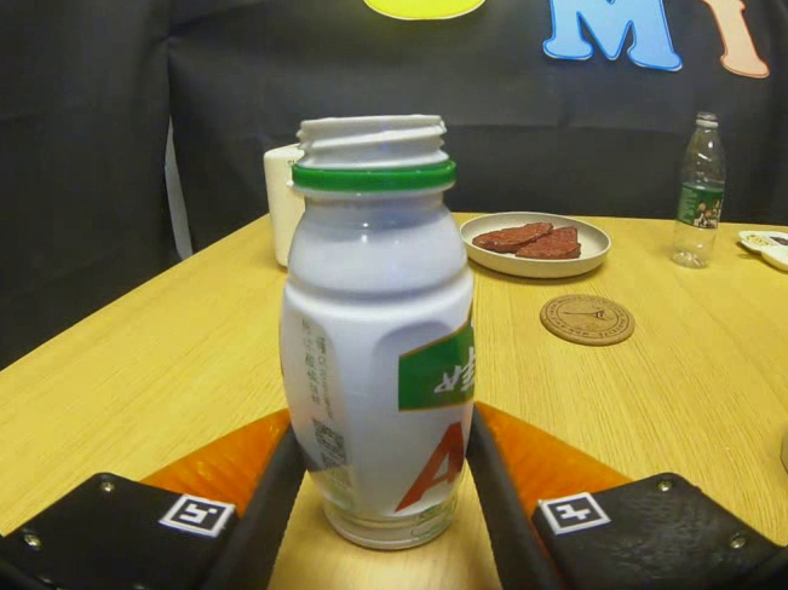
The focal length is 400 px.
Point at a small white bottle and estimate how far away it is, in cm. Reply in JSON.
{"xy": [379, 279], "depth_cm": 8.4}
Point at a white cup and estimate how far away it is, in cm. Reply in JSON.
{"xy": [288, 204], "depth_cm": 40.6}
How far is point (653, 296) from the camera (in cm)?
35.1
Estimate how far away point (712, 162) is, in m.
0.380
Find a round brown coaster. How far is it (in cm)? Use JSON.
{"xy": [584, 319], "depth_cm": 31.5}
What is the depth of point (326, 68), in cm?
68.9
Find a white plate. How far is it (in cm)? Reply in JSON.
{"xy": [508, 265], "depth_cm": 41.0}
